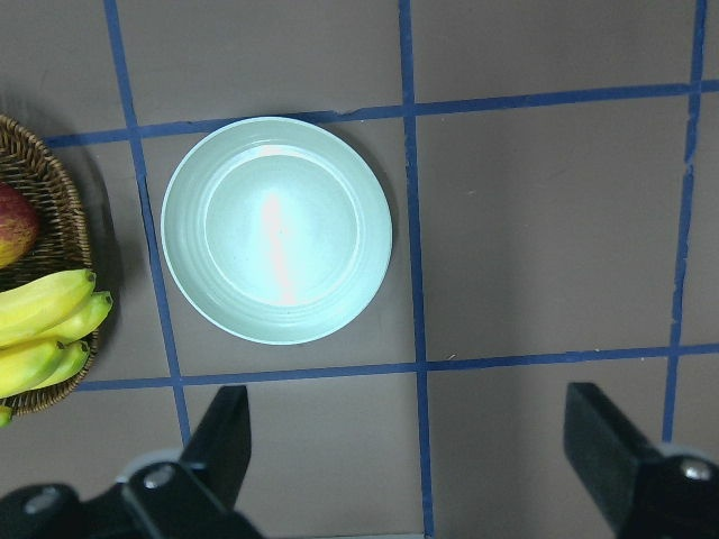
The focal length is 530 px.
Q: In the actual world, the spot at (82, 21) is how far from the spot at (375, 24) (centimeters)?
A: 24.2 cm
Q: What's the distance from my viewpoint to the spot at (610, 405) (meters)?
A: 0.129 m
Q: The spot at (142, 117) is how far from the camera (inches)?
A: 17.7 in
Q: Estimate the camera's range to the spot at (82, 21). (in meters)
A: 0.431 m
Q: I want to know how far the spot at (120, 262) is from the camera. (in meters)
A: 0.482 m
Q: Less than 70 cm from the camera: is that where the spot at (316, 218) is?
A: yes
